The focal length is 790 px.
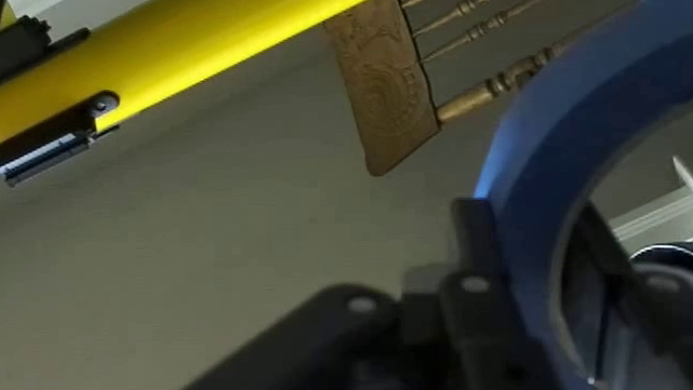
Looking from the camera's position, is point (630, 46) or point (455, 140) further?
point (455, 140)

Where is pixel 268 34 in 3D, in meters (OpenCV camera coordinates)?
(-0.055, -0.114, 0.558)

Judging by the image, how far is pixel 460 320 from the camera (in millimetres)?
117

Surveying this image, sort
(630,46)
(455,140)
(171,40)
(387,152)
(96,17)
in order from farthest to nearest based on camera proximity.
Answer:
(96,17), (455,140), (387,152), (171,40), (630,46)

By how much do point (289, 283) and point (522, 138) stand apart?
1275mm

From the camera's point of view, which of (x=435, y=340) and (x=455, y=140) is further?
(x=455, y=140)

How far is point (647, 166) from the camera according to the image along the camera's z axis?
119.5 centimetres

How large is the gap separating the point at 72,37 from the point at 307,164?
3.654 ft

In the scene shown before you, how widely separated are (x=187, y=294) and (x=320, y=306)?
1.44 meters

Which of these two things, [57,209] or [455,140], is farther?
[57,209]

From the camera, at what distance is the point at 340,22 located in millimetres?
1314

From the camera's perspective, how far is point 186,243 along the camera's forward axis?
5.397 feet

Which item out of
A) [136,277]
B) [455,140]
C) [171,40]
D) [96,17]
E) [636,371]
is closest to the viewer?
[636,371]

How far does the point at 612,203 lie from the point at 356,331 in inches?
44.61

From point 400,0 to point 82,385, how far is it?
2.880 feet

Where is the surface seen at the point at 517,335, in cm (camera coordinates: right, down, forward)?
(2.3, 1.9, 10.7)

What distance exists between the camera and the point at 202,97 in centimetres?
199.3

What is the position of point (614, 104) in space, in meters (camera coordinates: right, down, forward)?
(0.048, -0.016, 0.140)

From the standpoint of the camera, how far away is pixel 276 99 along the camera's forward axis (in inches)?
75.52

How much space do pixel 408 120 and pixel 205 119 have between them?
88.6 centimetres

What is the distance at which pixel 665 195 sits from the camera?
44.86 inches

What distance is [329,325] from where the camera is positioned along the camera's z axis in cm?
11.5

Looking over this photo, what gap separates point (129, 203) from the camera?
1881 millimetres
